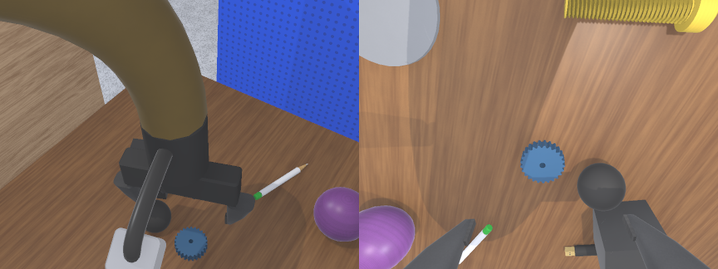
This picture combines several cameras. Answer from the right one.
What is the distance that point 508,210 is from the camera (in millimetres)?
228

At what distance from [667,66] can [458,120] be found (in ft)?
0.59

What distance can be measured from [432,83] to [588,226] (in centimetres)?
22.1

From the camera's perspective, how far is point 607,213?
203 mm

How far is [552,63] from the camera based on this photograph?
0.16 metres

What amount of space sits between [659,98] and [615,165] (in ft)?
0.24

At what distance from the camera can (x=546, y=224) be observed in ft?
0.77

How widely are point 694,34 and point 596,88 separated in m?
0.08

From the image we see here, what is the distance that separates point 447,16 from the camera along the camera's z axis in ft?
0.49

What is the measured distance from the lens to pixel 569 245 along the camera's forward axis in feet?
0.82

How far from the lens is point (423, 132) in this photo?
19.2cm

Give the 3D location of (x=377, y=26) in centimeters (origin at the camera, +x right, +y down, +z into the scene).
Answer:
(-11.7, -7.8, 15.2)

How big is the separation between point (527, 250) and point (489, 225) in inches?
2.56

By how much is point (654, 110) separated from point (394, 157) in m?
0.25

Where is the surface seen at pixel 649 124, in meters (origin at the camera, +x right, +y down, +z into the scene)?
(0.099, -0.009, 0.177)

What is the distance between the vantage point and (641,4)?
0.411 ft

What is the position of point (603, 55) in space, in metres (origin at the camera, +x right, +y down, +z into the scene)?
(0.050, -0.061, 0.156)

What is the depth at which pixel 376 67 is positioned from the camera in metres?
0.17
